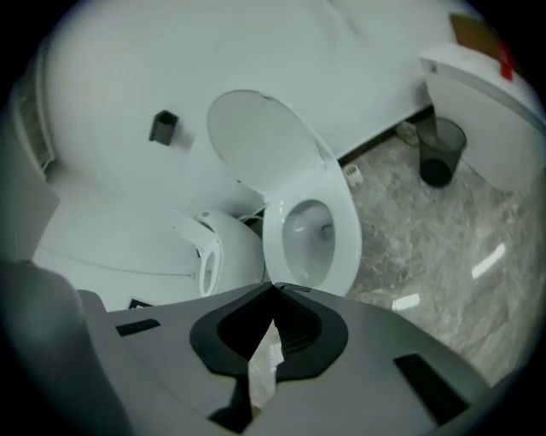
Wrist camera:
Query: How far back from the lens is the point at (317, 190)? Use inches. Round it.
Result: It's about 17 in away.
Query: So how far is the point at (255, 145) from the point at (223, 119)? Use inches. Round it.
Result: They're about 6 in apart.
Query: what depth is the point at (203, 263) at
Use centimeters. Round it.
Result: The point at (203, 263) sits about 94 cm away.
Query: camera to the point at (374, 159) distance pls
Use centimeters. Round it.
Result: 68 cm.
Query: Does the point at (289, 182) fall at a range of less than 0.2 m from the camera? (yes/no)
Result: no
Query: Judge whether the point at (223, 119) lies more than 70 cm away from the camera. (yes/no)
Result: no
